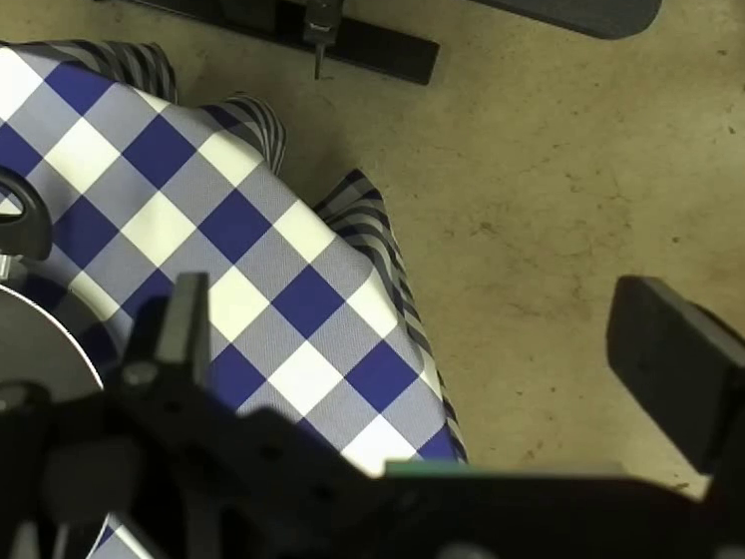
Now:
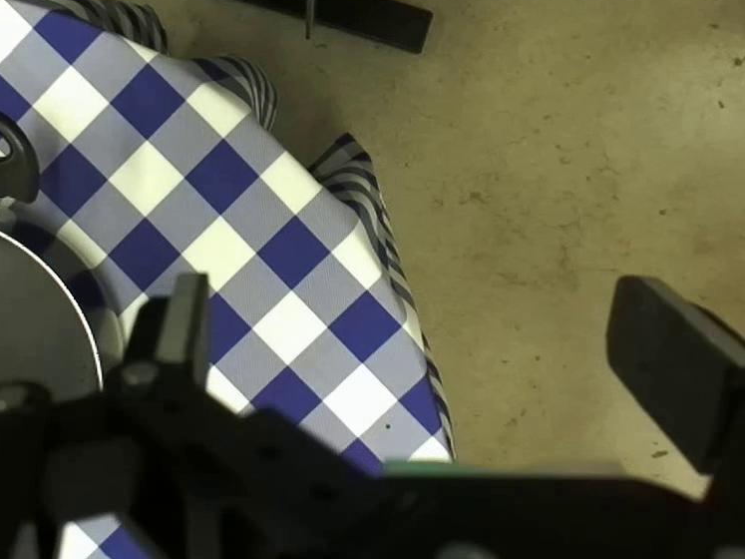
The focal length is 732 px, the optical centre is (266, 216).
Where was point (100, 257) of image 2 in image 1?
[112, 308]
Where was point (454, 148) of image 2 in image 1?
[463, 178]
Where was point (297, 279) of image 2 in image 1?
[312, 328]
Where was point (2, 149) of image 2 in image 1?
[14, 206]
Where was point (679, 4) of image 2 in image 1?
[686, 31]
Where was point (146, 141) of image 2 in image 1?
[158, 191]
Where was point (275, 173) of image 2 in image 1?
[288, 222]
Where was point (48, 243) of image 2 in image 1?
[60, 296]
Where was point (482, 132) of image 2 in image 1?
[491, 161]
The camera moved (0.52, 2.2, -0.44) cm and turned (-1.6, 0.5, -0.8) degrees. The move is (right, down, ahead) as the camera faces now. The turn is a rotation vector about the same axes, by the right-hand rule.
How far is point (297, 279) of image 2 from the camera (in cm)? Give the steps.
In image 1: (312, 328)
Lens distortion: small
Without the rotation = (312, 328) rotated by (1.6, -0.5, 0.8) degrees = (304, 308)
Shift in y = 308 - 279 = 29 px
Pixels from centre = 308 - 216 = 92 px
Depth = (focal length · move down - pixels from centre · move ahead) / shift = (732 · 2.2 - 92 · (-0.44)) / 29 = (1610.4 - (-40.48)) / 29 = 1650.88 / 29 = 56.9 cm
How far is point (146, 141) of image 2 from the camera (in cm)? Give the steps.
In image 1: (158, 191)
Lens distortion: small
Without the rotation = (158, 191) rotated by (1.6, -0.5, 0.8) degrees = (152, 169)
Shift in y = 169 - 141 = 28 px
Pixels from centre = 169 - 216 = -47 px
Depth = (focal length · move down - pixels from centre · move ahead) / shift = (732 · 2.2 - (-47) · (-0.44)) / 28 = (1610.4 - 20.68) / 28 = 1589.72 / 28 = 56.8 cm
